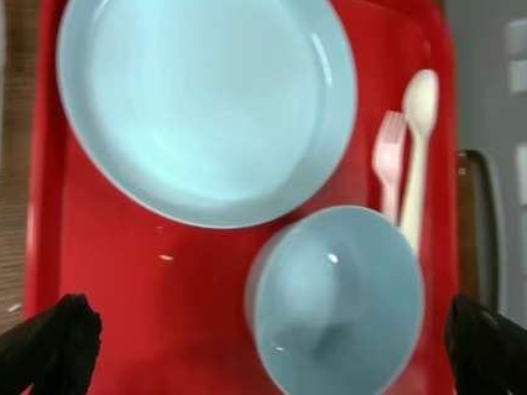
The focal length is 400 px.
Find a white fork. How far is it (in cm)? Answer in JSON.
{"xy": [389, 146], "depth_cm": 30.7}
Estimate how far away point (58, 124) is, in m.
0.218
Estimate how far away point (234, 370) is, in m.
0.254
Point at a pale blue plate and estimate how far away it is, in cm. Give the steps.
Location: (207, 66)
Endpoints: (61, 88), (355, 88)
Apparent span = 355 − 61 = 294 px
Real span ≈ 18.3 cm
Distance = focal length × real span ÷ apparent span = 400 × 18.3 ÷ 294 = 24.9 cm
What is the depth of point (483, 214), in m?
0.338
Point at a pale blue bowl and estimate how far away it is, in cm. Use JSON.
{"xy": [334, 290], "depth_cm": 28.6}
